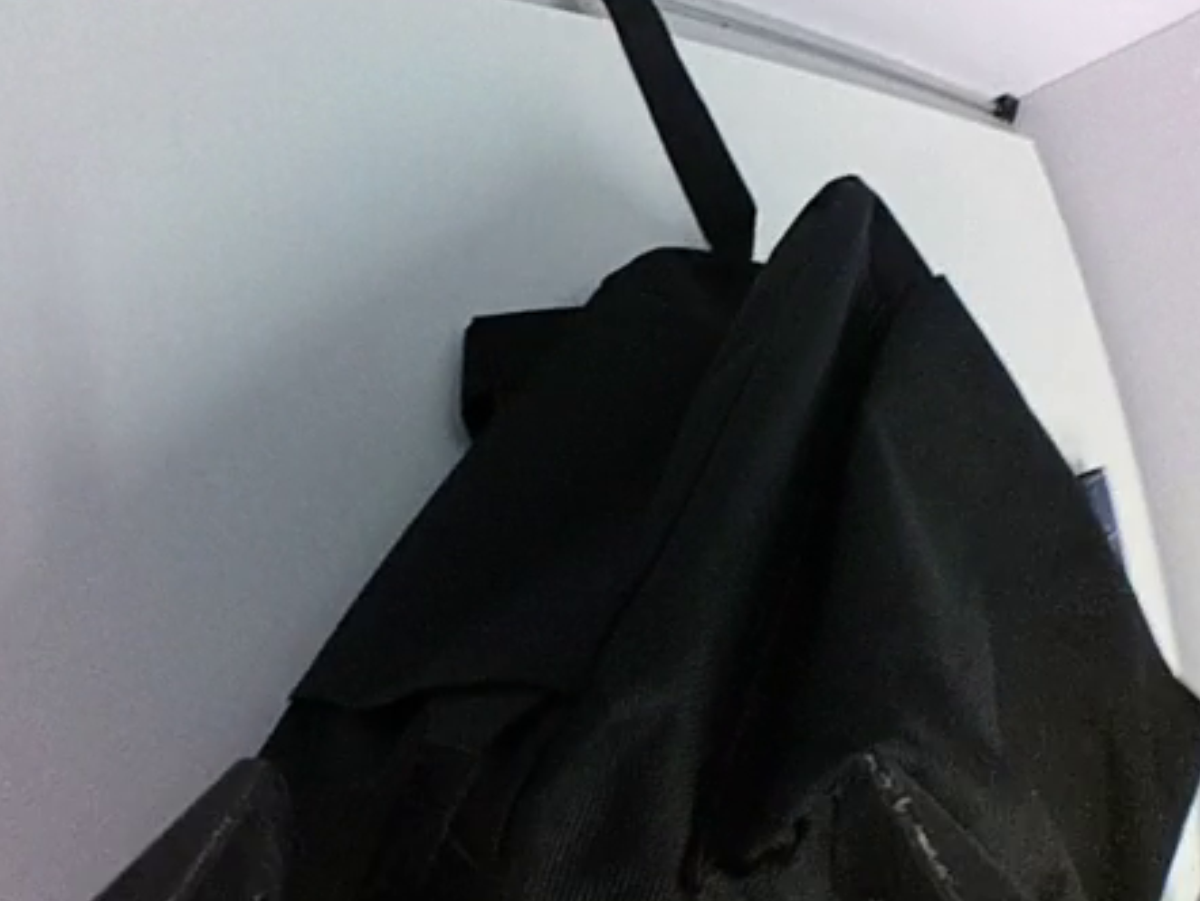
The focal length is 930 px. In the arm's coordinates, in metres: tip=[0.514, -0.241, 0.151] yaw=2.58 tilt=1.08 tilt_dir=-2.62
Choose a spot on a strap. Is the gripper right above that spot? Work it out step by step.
Strap: at (715, 188)
Going straight down, the gripper lands at: (180, 750)
Error right in the picture: about 0.182 m
Error up in the picture: about 0.227 m
Picture right, in the arm's axes = (cos(yaw), sin(yaw)) = (cos(2.58), sin(2.58)) = (-0.846, 0.533)
Picture up, in the arm's axes = (-sin(yaw), cos(yaw)) = (-0.533, -0.846)
Move = error right * picture right + error up * picture up = 0.182 * (-0.846, 0.533) + 0.227 * (-0.533, -0.846) = (-0.275, -0.095) m
New position = tip + move = (0.514, -0.241) + (-0.275, -0.095) = (0.239, -0.336) m
Length of the move = sqrt((-0.275)^2 + (-0.095)^2) = 0.291 m
Lined up (within 0.02 m)? 0.291 >= 0.02, so no
